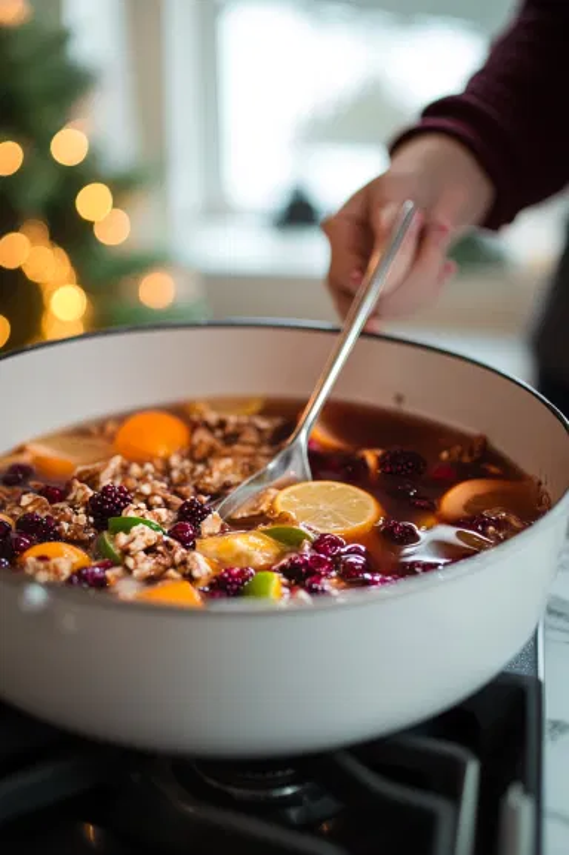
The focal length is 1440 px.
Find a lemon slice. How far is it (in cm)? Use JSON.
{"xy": [329, 507], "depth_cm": 72.1}
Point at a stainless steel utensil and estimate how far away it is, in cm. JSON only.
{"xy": [326, 380], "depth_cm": 78.9}
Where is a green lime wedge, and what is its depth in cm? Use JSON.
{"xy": [131, 523], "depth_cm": 67.6}
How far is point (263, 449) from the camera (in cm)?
80.4
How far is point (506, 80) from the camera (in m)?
0.929
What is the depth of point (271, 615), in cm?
50.4
